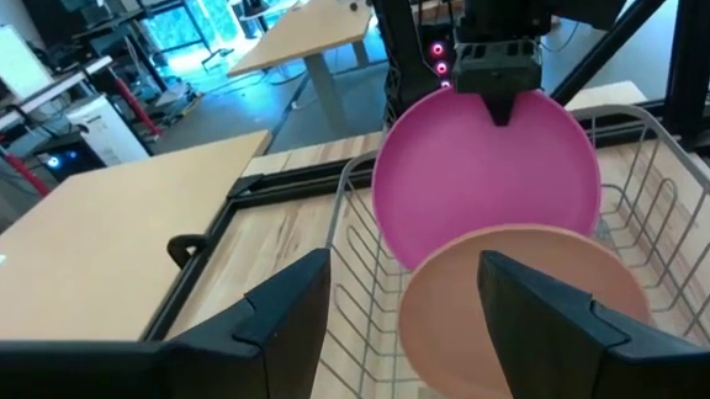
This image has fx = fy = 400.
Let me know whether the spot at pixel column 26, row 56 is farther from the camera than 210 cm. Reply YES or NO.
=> YES
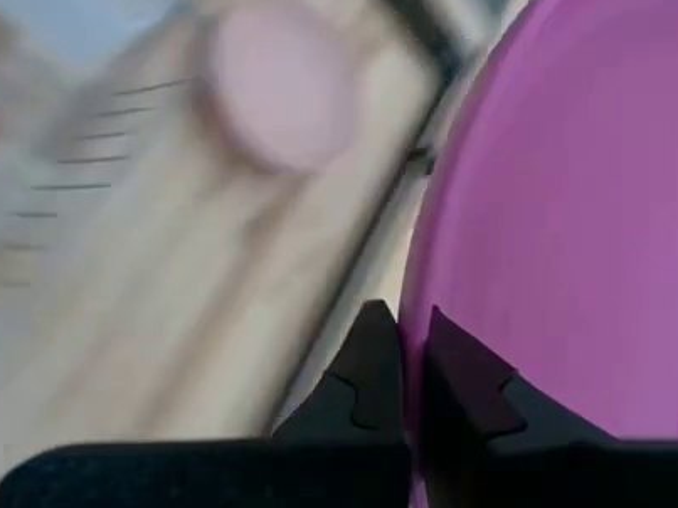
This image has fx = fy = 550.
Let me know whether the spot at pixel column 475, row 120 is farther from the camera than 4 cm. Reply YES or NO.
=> YES
